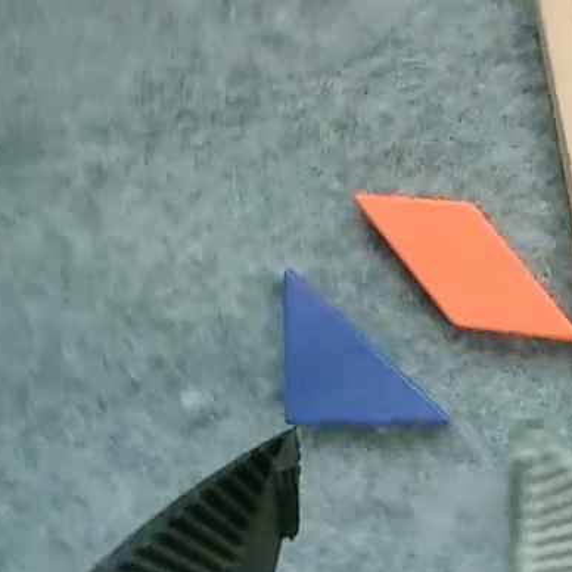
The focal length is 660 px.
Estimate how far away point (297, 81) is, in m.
0.205
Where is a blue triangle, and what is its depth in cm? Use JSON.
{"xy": [341, 382], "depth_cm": 18.5}
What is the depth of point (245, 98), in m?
0.207
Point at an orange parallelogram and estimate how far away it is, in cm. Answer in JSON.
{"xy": [445, 242], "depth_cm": 18.3}
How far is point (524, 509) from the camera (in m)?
0.099
